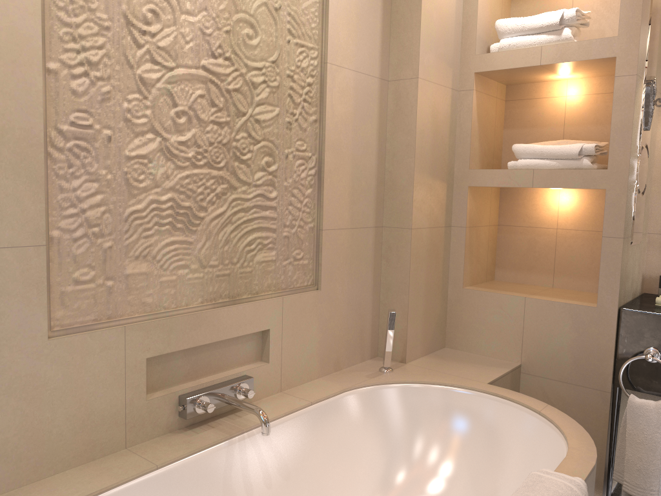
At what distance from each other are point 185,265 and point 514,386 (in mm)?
1593

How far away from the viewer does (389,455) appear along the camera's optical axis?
2220 millimetres

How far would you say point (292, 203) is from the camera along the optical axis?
84.1 inches

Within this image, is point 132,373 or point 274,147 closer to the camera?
point 132,373

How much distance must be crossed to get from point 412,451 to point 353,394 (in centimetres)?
33

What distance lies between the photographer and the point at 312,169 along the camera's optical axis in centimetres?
221

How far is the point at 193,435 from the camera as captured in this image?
1.75m

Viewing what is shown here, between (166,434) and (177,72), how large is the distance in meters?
1.09

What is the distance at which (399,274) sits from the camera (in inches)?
99.9

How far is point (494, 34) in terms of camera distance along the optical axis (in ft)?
9.11

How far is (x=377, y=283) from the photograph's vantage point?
102 inches

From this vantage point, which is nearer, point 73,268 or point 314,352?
point 73,268

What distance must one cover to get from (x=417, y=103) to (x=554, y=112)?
817 mm

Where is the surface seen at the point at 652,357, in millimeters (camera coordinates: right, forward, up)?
(1236, 2199, -420)

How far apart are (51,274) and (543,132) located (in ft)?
7.63

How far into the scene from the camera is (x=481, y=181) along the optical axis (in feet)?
8.72

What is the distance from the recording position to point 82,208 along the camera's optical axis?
1.51m

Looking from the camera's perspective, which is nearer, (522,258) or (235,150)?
(235,150)

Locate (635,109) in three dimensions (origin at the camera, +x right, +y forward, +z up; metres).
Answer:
(1.21, 2.26, 0.55)

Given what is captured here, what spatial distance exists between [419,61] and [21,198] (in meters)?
1.67

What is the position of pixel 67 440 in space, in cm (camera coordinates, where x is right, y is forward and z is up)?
(-69, 151, -51)

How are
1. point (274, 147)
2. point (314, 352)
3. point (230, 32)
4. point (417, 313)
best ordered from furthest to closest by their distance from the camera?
point (417, 313) → point (314, 352) → point (274, 147) → point (230, 32)

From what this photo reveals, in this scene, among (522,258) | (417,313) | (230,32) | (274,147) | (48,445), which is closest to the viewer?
(48,445)
